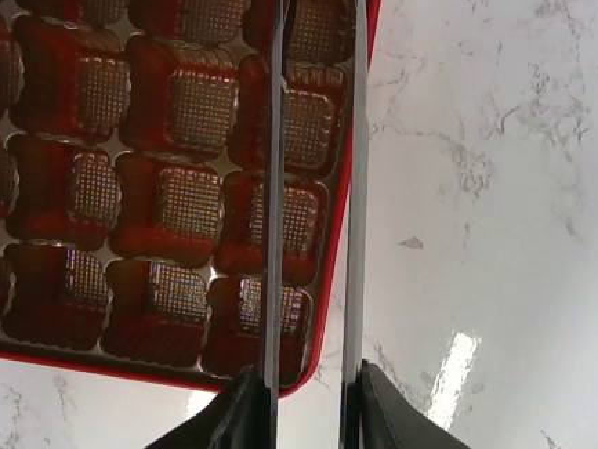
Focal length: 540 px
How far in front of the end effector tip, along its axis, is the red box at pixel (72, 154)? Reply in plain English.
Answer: The fingertips would come level with the red box at pixel (72, 154) after a forward move of 11.1 centimeters.
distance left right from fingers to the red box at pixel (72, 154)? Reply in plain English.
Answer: Measured left/right from the fingertips, the red box at pixel (72, 154) sits 9.9 centimeters left.
